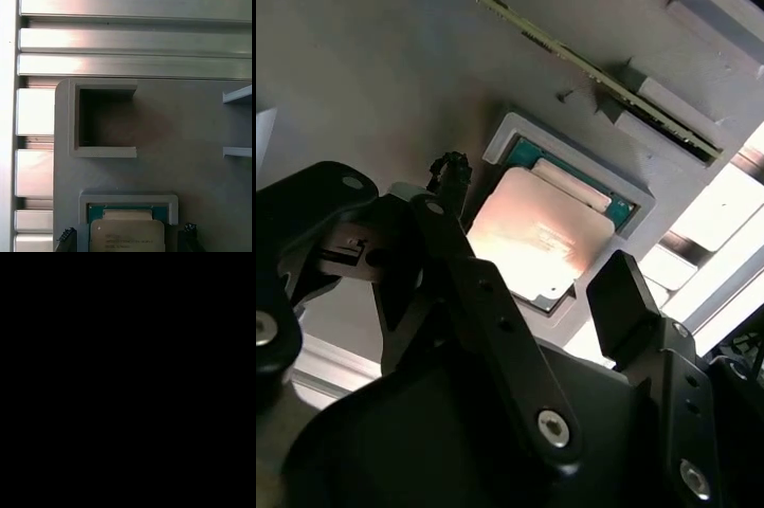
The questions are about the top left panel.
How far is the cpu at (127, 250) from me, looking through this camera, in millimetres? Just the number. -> 143
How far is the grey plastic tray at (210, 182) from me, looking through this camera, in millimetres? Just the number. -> 165
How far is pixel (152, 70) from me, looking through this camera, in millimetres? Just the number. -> 172
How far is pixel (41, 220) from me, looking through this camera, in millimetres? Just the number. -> 162
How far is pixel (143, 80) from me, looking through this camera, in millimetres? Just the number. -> 167
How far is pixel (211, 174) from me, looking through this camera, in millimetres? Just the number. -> 166
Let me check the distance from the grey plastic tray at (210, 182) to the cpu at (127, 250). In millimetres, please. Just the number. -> 67
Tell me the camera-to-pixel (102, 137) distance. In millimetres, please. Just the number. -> 162
